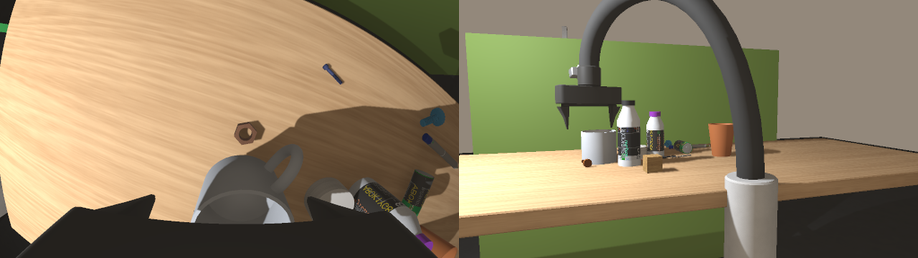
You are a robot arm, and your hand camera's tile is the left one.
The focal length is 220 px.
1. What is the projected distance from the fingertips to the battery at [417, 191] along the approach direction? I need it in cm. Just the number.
5.0
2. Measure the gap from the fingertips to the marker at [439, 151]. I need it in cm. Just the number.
29.9
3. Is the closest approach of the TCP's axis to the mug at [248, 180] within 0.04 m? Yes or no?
yes
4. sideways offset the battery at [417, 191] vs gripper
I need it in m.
0.241 to the right
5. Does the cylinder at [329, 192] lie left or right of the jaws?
right
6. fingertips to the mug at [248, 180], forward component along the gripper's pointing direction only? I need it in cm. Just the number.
1.9
